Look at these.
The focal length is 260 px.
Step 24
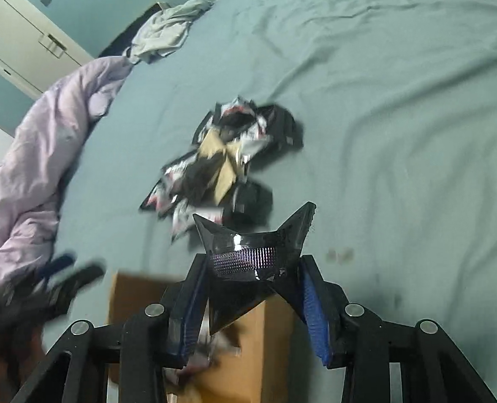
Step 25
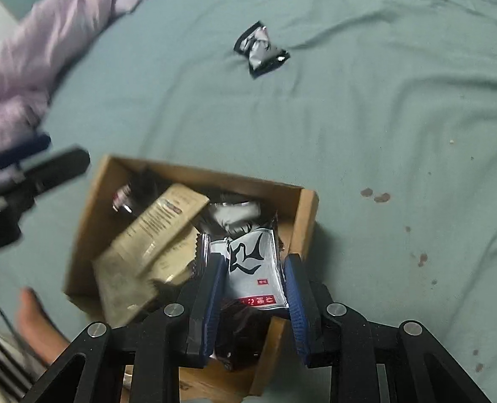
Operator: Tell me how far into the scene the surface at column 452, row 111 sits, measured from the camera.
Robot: 7.6 inches
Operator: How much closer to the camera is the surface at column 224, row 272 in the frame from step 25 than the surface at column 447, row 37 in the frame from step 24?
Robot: 4.5 inches
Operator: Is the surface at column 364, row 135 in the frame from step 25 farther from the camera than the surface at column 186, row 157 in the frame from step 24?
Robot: no
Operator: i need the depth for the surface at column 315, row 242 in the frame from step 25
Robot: 7.9 inches
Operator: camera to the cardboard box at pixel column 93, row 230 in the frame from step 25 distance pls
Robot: 7.5 inches
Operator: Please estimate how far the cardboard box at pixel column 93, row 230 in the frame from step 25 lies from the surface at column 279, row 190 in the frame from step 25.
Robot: 6.2 inches
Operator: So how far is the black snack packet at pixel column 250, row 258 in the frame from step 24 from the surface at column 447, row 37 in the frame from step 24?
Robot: 15.6 inches
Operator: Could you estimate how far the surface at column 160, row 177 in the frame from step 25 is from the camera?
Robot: 8.1 inches
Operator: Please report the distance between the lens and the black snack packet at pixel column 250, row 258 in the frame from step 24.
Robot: 3.9 inches
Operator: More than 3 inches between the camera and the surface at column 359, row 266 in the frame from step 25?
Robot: yes
